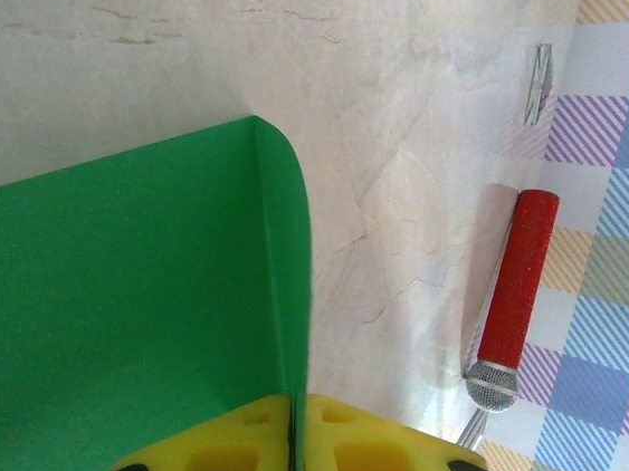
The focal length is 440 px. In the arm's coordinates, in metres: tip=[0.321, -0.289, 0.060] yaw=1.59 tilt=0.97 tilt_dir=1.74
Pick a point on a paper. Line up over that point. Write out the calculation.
Paper: pixel (108, 317)
Spot straight below the gripper: (177, 362)
Gap right in the image ~ -0.016 m
Gap up in the image ~ 0.019 m
Image right, in the arm's axes = (cos(yaw), sin(yaw)) = (cos(1.59), sin(1.59)) = (-0.019, 1.000)
Image up, in the arm's axes = (-sin(yaw), cos(yaw)) = (-1.000, -0.019)
Move = gap right * image right + gap up * image up = -0.016 * (-0.019, 1.000) + 0.019 * (-1.000, -0.019) = (-0.019, -0.016) m
Goal = tip + move = (0.321, -0.289) + (-0.019, -0.016) = (0.302, -0.305) m
Length of the move = sqrt((-0.019)**2 + (-0.016)**2) = 0.025 m
Lined up to begin with (within 0.02 m)? 0.025 >= 0.02, so no
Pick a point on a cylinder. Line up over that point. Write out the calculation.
Cylinder: pixel (516, 272)
Spot straight below the gripper: (177, 362)
Gap right in the image ~ 0.408 m
Gap up in the image ~ -0.104 m, ignoring height (the point only appears above the landing spot because of the viewpoint)
Image right, in the arm's axes = (cos(yaw), sin(yaw)) = (cos(1.59), sin(1.59)) = (-0.019, 1.000)
Image up, in the arm's axes = (-sin(yaw), cos(yaw)) = (-1.000, -0.019)
Move = gap right * image right + gap up * image up = 0.408 * (-0.019, 1.000) + (-0.104) * (-1.000, -0.019) = (0.096, 0.410) m
Goal = tip + move = (0.321, -0.289) + (0.096, 0.410) = (0.417, 0.121) m
Length of the move = sqrt(0.096**2 + 0.410**2) = 0.421 m
Lined up to begin with (within 0.02 m)? 0.421 >= 0.02, so no
